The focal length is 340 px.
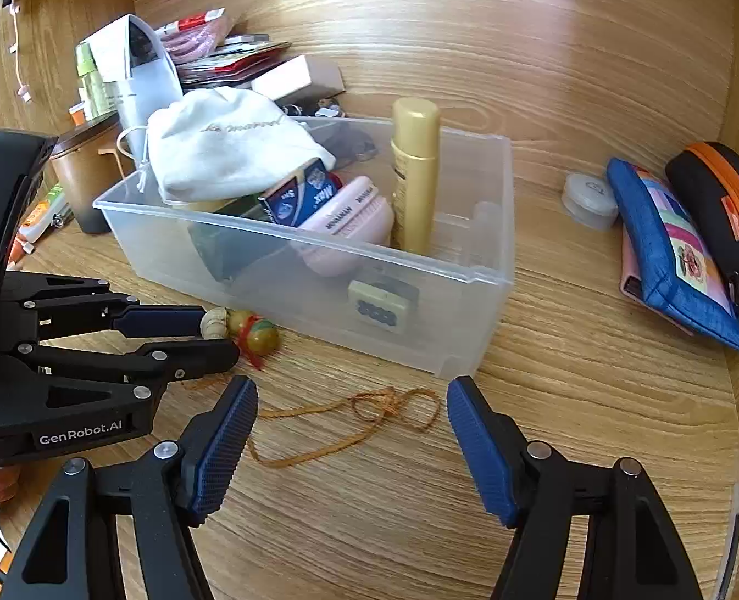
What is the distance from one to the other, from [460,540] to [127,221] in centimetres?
24.7

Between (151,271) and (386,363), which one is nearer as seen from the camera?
(386,363)

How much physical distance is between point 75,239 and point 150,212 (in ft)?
0.790

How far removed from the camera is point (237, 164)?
16.8 cm

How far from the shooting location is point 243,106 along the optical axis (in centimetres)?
18.8

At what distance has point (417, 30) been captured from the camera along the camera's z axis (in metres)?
0.258

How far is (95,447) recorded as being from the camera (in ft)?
0.254

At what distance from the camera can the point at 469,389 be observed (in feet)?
0.338

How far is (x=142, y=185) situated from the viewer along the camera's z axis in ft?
0.665

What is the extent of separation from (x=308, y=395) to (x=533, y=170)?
31.8cm

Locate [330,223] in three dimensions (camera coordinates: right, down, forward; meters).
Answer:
(-0.020, -0.039, 0.170)

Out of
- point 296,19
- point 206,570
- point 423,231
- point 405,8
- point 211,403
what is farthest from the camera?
point 296,19

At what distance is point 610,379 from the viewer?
0.533 ft

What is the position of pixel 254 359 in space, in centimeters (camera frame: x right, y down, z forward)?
(-6.1, 3.2, 17.0)

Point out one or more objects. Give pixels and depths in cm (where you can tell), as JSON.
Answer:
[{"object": "bin", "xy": [488, 274], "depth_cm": 11.0}, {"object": "gold bottle", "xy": [415, 175], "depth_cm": 16.9}, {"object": "shell", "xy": [214, 321], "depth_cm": 17.3}, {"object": "small round tub", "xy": [589, 201], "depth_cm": 26.0}, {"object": "blue pouch", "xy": [669, 252]}, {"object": "brown cup", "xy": [84, 175], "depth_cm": 21.9}]

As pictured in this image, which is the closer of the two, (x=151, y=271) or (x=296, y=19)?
(x=151, y=271)

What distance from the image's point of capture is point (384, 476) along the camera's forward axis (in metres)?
0.134

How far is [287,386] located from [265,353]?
2.1 cm
